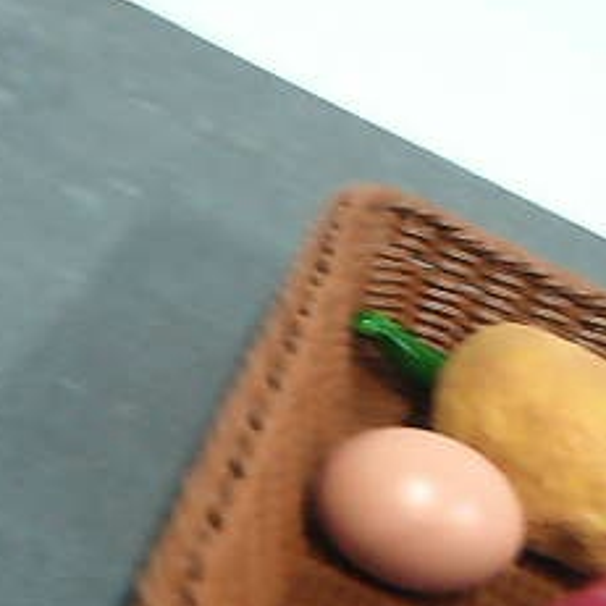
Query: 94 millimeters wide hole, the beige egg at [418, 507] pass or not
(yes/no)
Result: yes
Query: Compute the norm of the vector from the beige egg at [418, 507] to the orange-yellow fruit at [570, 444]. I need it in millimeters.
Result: 61 millimeters
